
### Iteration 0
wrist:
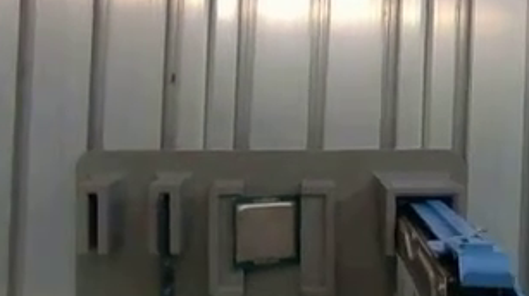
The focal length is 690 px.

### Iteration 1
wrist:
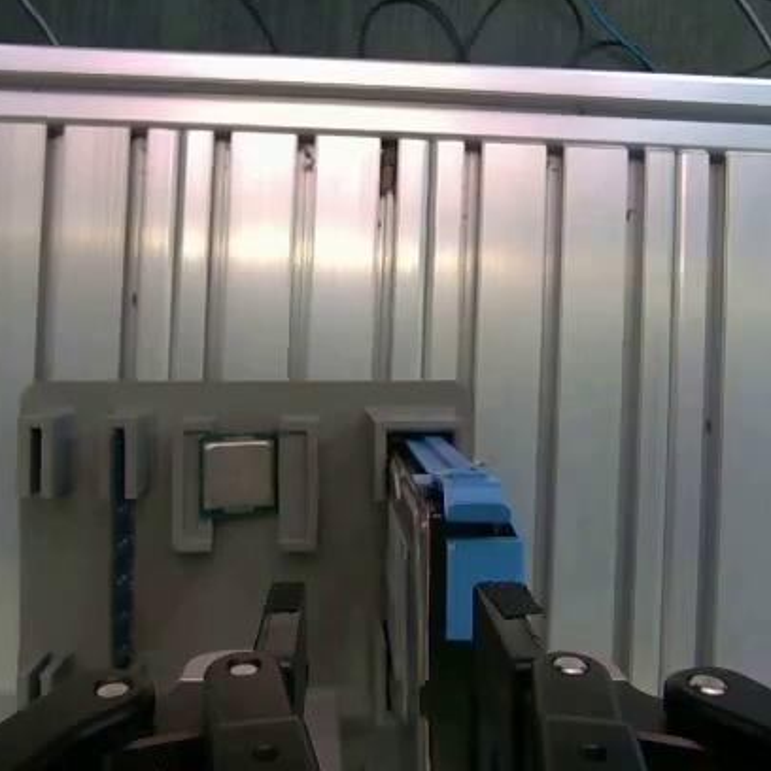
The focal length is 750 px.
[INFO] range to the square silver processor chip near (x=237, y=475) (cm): 33.5
